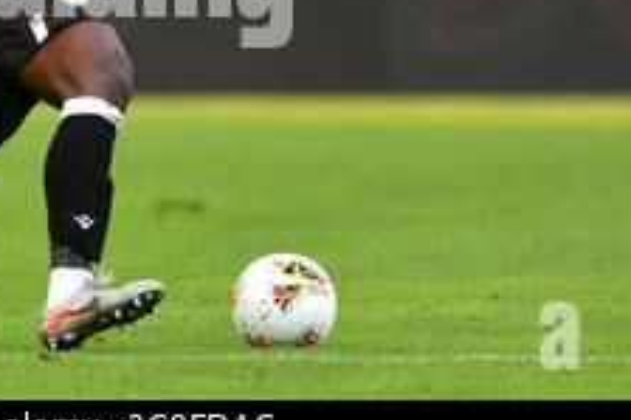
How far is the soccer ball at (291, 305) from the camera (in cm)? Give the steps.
Endpoints: (232, 299), (338, 299)
Physical span ≈ 30.4 cm
Span in pixels = 338 − 232 = 106 px
Focal length ≈ 3410 px
Depth = focal length × physical span / span in pixels = 3410 × 30.4 / 106 = 978.0 cm
